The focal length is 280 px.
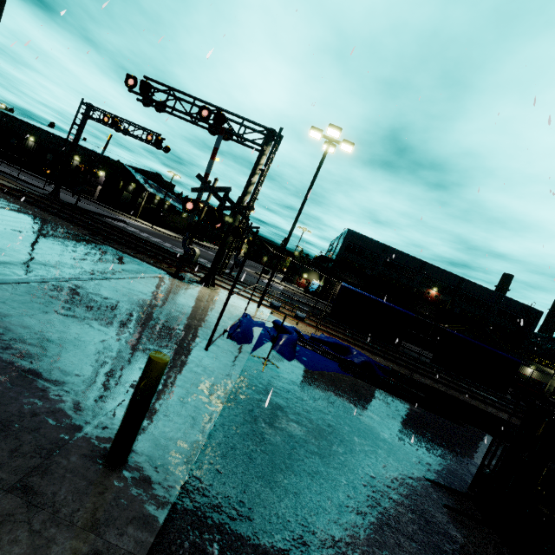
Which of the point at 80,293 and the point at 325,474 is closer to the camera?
the point at 325,474

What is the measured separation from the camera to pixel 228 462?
3730 mm

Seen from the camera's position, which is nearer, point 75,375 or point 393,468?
point 75,375

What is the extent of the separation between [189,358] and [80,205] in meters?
30.0

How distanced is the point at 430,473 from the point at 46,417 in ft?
22.5

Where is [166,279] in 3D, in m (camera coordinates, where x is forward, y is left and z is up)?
(12.23, 4.87, -0.10)

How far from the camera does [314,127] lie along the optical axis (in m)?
14.4

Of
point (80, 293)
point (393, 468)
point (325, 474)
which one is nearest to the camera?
point (325, 474)

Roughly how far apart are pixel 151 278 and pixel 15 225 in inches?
234

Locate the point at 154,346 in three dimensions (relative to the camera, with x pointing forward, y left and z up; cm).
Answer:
(571, 253, -142)

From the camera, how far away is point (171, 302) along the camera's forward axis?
363 inches

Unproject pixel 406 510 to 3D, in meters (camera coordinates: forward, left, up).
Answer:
(4.33, -2.01, -3.63)

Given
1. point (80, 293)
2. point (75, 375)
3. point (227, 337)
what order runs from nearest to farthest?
point (75, 375) → point (80, 293) → point (227, 337)

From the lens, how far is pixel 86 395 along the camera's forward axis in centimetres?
362

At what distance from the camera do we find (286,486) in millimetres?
3752

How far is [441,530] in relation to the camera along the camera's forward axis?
4230 millimetres

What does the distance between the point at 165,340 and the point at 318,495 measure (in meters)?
4.20

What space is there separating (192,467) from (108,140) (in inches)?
1223

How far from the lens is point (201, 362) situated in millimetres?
5934

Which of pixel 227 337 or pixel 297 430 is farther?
pixel 227 337

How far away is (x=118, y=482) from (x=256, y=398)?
10.7 ft

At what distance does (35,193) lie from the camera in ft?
72.2

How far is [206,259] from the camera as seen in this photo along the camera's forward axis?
33.2m
